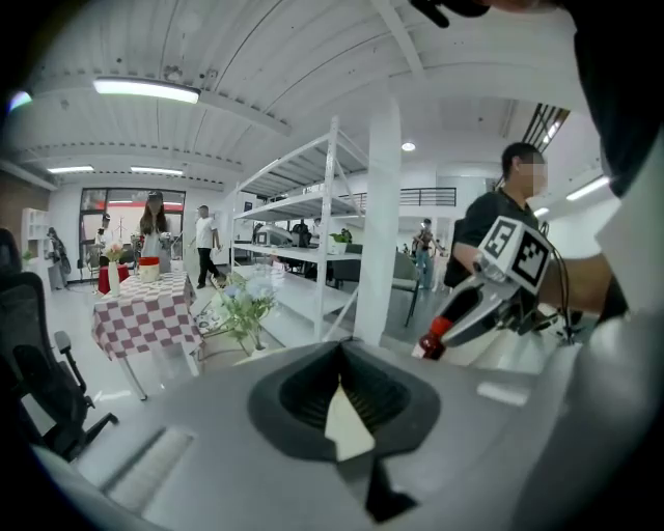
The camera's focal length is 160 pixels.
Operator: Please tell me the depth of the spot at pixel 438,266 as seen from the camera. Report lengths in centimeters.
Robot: 300.2 centimeters
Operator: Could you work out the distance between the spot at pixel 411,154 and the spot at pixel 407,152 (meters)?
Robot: 0.204 meters
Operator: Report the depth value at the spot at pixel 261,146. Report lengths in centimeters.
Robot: 240.3 centimeters
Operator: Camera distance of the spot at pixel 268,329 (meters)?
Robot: 1.546 meters
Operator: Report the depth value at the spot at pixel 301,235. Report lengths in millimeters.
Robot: 2417 millimeters
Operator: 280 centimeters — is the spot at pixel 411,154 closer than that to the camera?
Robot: No
